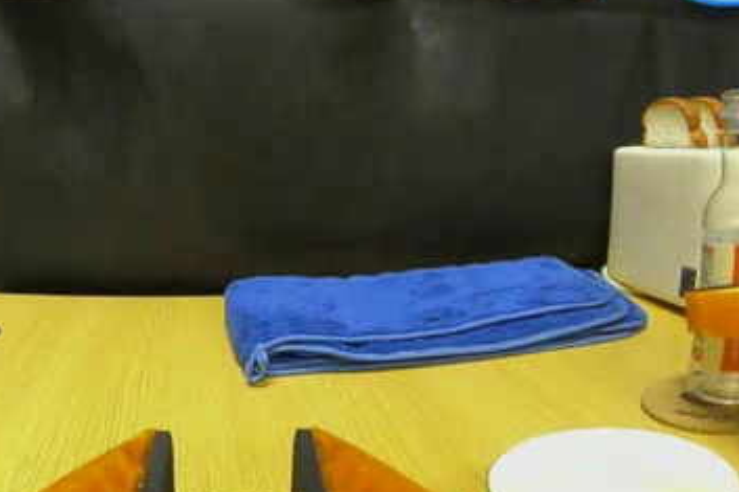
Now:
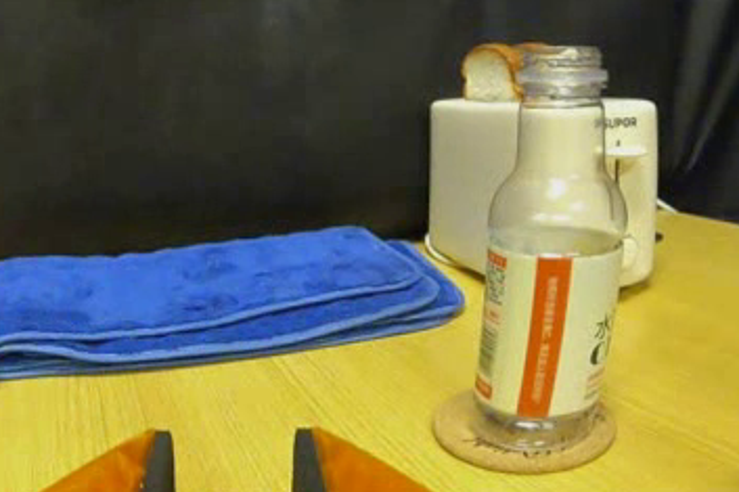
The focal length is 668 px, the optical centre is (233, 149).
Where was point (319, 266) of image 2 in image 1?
[526, 288]
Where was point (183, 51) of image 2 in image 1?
[409, 98]
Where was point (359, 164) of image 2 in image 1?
[553, 202]
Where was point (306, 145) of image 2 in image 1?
[510, 184]
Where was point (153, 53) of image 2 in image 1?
[384, 99]
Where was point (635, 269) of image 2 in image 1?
out of view
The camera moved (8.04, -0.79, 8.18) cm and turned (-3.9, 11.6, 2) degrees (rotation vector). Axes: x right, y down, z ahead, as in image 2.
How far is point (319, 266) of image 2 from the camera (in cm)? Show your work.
In image 1: (526, 288)
Lens distortion: too large to triangulate
Estimated depth ≈ 50.4 cm
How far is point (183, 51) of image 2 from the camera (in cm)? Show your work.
In image 1: (409, 98)
Lens distortion: too large to triangulate
Estimated depth ≈ 56.2 cm
